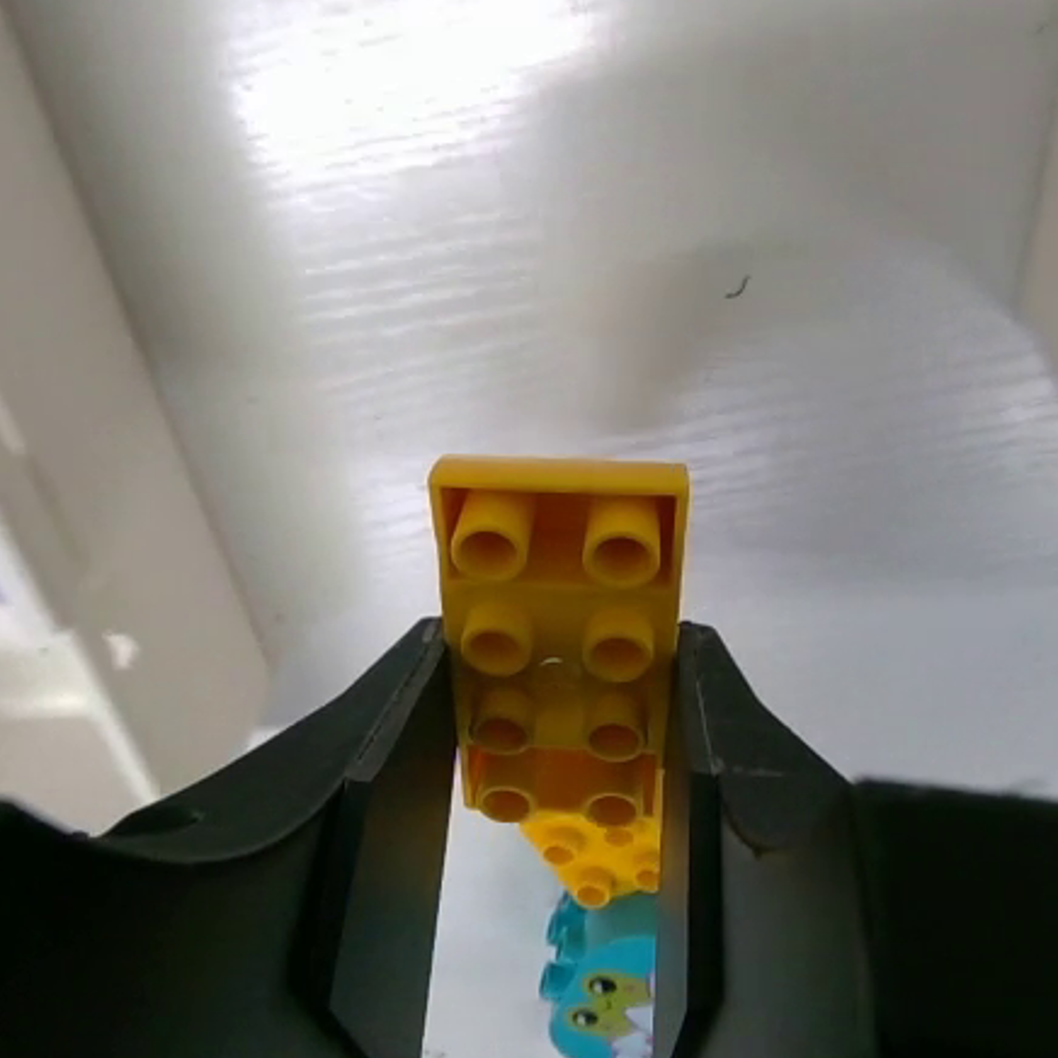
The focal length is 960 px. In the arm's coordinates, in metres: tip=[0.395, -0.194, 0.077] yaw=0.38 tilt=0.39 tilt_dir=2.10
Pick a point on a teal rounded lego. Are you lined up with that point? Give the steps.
Teal rounded lego: pixel (586, 1022)
Where the gripper would land: (566, 493)
Error right in the image ≈ 0.014 m
Error up in the image ≈ 0.058 m (measured in the arm's xy plane; from this camera angle, the point appears below the landing spot)
Image right, in the arm's axes = (cos(yaw), sin(yaw)) = (cos(0.38), sin(0.38)) = (0.929, 0.371)
Image up, in the arm's axes = (-sin(yaw), cos(yaw)) = (-0.371, 0.929)
Move = error right * image right + error up * image up = 0.014 * (0.929, 0.371) + 0.058 * (-0.371, 0.929) = (-0.009, 0.059) m
Goal = tip + move = (0.395, -0.194) + (-0.009, 0.059) = (0.386, -0.135) m
Distance to move = sqrt((-0.009)^2 + 0.059^2) = 0.060 m
Lined up (within 0.02 m)? 0.060 >= 0.02, so no
